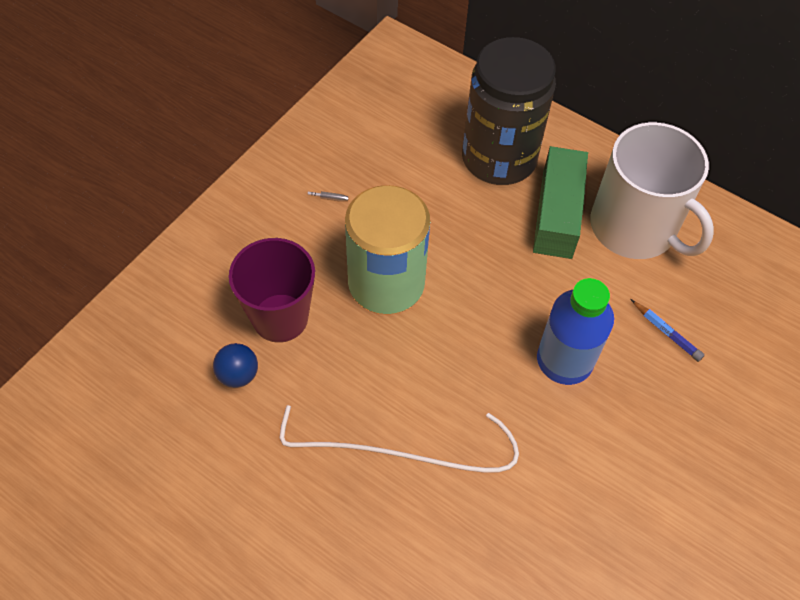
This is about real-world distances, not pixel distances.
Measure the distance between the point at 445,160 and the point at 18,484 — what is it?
20.28 inches

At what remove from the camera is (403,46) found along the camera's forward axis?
1.036 m

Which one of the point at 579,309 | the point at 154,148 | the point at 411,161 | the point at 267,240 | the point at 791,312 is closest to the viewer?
the point at 579,309

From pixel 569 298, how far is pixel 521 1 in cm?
61.3

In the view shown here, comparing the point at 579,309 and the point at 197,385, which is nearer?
the point at 579,309

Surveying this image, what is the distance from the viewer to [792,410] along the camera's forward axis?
81.4 cm

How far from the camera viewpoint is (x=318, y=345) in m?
0.837

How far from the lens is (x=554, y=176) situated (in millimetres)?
891

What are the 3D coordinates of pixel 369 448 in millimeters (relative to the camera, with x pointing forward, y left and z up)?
(782, 26, -129)

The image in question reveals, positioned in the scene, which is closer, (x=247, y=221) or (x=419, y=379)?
(x=419, y=379)

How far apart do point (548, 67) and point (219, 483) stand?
0.477 meters

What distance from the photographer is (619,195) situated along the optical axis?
835 mm

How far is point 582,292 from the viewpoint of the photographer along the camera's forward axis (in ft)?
2.411

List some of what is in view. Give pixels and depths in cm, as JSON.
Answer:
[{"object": "block", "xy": [561, 203], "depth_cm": 87.5}, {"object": "ball", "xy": [235, 365], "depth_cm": 78.3}]

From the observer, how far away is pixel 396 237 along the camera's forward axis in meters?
0.767

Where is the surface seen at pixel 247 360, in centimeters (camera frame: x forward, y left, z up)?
(78.8, 13.3, -5.3)

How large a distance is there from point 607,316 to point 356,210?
23.1 cm

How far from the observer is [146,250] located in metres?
0.886
